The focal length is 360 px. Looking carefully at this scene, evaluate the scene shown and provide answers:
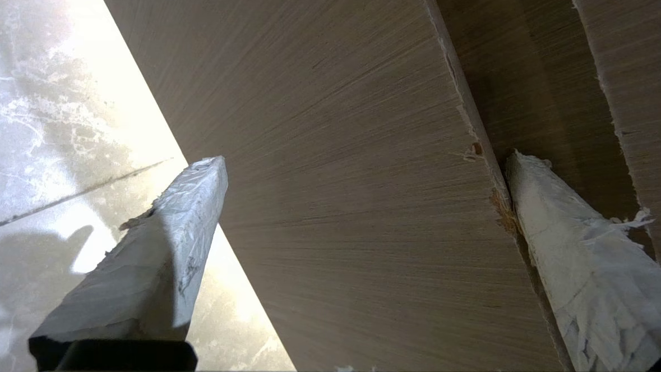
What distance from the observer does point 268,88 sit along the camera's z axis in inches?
6.75

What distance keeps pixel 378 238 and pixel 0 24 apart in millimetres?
505

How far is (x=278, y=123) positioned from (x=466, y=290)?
0.113 meters

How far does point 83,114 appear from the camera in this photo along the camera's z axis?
44.0 cm

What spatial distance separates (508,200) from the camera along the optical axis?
11.3 cm

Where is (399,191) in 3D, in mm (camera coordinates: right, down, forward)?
(27, 2, 140)

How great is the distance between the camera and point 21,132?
0.406 metres

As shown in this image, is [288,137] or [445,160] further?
[288,137]

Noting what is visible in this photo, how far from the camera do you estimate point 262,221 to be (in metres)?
0.250

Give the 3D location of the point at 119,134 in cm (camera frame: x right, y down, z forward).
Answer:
(-26.6, -6.4, 45.9)

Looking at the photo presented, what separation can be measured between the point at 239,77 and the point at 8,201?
37.1 cm

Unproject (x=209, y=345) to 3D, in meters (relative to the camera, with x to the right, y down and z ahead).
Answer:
(-0.162, 0.214, 0.482)

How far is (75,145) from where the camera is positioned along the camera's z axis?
1.418 feet

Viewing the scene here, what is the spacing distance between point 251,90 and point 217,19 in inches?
1.50

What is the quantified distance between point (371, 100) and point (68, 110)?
1.472ft

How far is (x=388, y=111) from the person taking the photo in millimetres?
128

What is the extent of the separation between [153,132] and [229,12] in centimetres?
36.2

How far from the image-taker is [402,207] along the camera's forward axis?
0.471 feet

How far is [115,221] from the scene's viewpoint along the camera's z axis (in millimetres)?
444

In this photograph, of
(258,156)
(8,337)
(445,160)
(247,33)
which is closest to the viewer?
(445,160)

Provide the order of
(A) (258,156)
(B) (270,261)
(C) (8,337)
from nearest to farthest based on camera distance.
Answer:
(A) (258,156) → (B) (270,261) → (C) (8,337)

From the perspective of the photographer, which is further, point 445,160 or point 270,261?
point 270,261

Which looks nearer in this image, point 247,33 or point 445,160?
point 445,160
